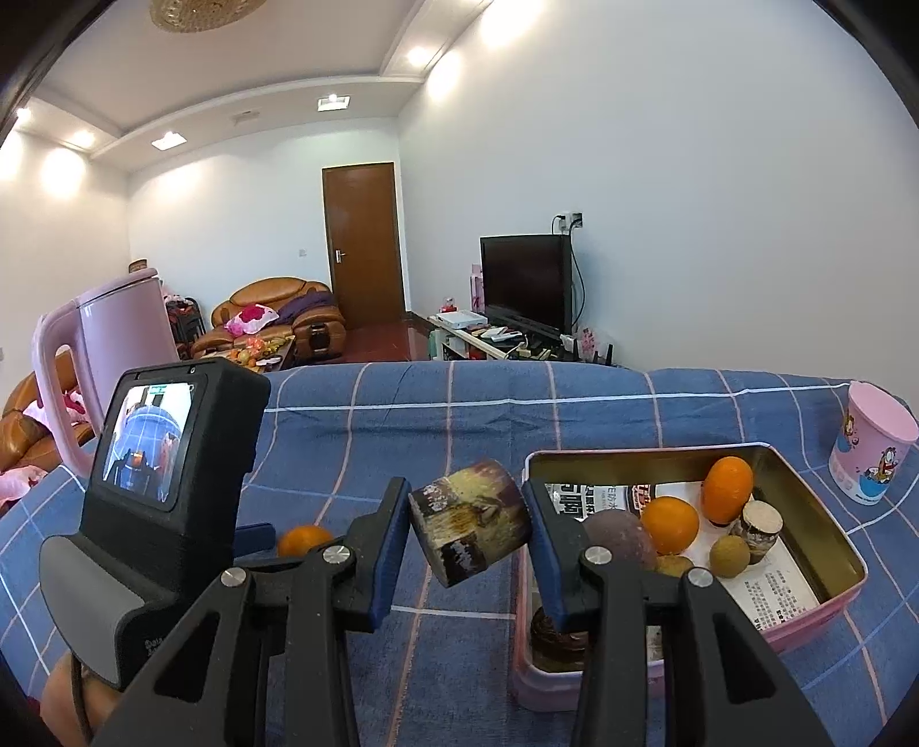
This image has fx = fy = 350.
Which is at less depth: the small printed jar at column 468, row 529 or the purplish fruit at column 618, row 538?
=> small printed jar
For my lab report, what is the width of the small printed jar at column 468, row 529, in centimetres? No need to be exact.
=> 3
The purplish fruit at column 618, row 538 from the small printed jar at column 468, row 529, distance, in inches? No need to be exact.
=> 4
